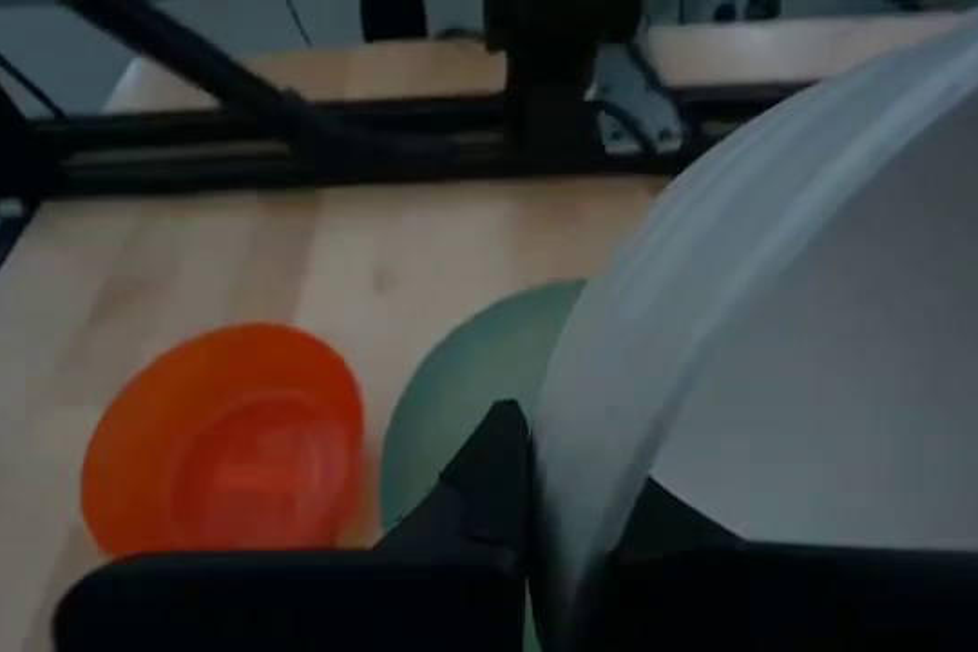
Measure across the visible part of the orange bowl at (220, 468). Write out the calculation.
Actual size ≈ 12.1 cm
Edge pixels: (90, 443), (360, 433)
Apparent size = √((360 − 90)² + (443 − 433)²) = 270 px
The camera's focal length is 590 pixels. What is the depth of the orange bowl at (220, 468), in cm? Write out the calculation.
Distance = focal length × actual size / apparent size = 590 × 12.1 / 270 = 26.4 cm
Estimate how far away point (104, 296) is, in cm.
36.8
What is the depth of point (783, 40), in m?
0.478
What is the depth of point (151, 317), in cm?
35.4
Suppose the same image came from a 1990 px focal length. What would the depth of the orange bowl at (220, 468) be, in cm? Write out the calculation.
Distance = focal length × actual size / apparent size = 1990 × 12.1 / 270 = 89.2 cm
